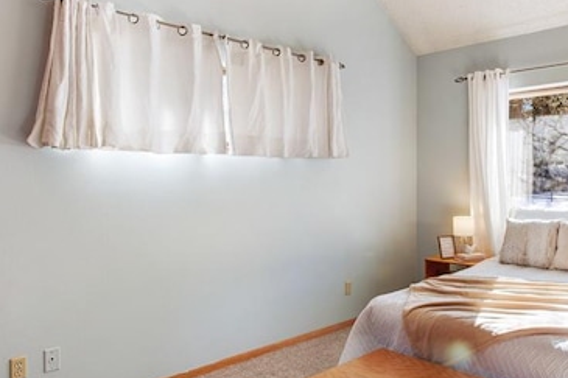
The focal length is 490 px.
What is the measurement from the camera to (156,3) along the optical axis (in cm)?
295

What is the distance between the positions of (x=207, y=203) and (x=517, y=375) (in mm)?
2035

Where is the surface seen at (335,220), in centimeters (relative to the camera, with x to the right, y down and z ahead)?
(42, 25, 391)

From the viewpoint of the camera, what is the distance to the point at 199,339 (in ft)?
10.3

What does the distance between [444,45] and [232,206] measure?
2601 mm

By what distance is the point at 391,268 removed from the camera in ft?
14.5

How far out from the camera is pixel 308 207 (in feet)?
12.2

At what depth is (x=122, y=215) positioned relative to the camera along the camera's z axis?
9.29 feet

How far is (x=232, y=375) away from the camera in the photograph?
3098 mm

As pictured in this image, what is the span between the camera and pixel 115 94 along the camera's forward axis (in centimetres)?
266

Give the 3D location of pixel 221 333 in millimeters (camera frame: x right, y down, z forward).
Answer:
(-395, 947, 3251)

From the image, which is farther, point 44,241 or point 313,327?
point 313,327

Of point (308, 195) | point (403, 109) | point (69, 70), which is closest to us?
point (69, 70)

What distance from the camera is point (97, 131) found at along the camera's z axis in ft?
8.45

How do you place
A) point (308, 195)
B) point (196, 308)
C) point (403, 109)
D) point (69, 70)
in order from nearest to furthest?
point (69, 70) → point (196, 308) → point (308, 195) → point (403, 109)

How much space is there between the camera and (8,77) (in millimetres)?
2478

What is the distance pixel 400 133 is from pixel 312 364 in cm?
233

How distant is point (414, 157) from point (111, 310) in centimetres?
307

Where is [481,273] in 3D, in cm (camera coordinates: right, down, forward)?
(133, 57, 316)

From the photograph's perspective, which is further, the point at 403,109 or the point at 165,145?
the point at 403,109

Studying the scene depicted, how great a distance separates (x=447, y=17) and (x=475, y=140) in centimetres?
109

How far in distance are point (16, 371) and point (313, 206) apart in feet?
6.90
